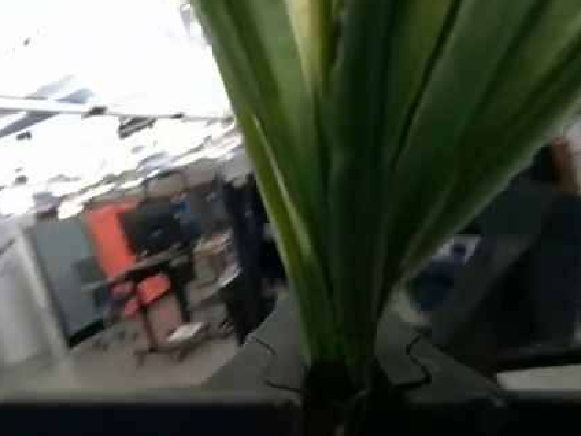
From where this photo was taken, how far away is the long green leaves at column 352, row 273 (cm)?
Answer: roughly 7.1cm
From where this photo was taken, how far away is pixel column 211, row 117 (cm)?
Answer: roughly 511.5cm
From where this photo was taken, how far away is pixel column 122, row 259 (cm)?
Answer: roughly 440.6cm
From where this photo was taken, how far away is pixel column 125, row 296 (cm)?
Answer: roughly 503.1cm
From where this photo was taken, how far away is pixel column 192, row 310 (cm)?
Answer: roughly 486.7cm
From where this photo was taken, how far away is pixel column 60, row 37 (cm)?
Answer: roughly 382.6cm
